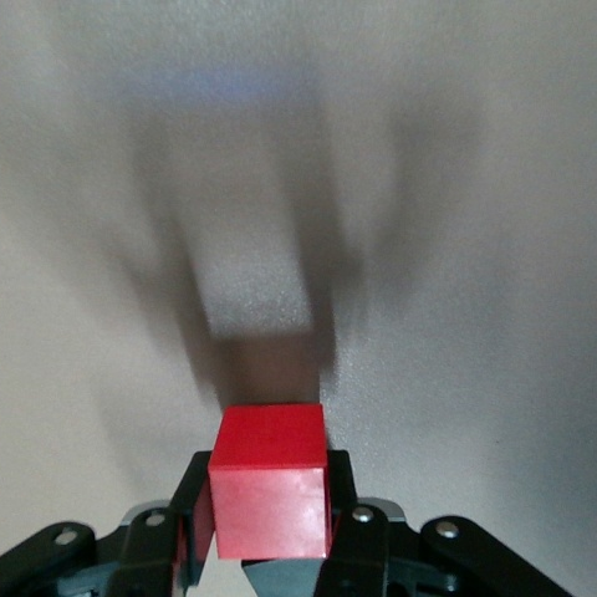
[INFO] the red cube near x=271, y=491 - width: 0.034 m
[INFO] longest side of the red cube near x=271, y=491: 0.048 m
